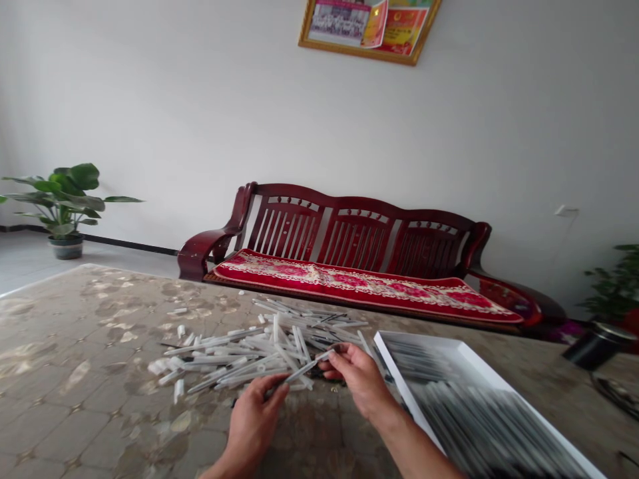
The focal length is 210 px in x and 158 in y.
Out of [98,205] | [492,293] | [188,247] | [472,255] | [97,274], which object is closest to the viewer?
[97,274]

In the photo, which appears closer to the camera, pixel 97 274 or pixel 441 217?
pixel 97 274

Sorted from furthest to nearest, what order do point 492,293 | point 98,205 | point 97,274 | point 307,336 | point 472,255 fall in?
point 472,255, point 492,293, point 98,205, point 97,274, point 307,336

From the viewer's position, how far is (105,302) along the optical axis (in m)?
0.489

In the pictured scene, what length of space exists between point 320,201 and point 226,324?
1145 mm

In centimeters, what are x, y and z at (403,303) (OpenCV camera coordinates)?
(40.7, 41.6, 108.6)

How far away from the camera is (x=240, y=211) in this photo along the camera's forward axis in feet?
4.396

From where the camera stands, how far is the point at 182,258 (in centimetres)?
88.3

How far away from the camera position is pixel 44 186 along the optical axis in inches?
42.38

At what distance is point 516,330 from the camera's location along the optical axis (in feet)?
3.728

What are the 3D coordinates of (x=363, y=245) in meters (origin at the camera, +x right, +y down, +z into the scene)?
(0.304, 0.052, 1.517)

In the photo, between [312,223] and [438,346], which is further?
[312,223]

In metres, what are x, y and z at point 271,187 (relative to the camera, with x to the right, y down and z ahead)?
(-0.334, -0.479, 1.416)

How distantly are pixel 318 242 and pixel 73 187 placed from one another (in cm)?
170.5

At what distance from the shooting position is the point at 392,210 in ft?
4.973

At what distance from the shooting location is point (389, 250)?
1.557m

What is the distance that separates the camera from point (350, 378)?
33.2 centimetres

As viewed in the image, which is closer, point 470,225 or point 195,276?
point 195,276

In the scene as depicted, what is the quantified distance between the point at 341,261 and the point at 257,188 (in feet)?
2.941

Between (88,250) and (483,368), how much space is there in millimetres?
2421

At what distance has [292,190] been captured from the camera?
1424 mm

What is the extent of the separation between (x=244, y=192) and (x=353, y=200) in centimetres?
74.1

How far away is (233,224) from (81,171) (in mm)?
1018
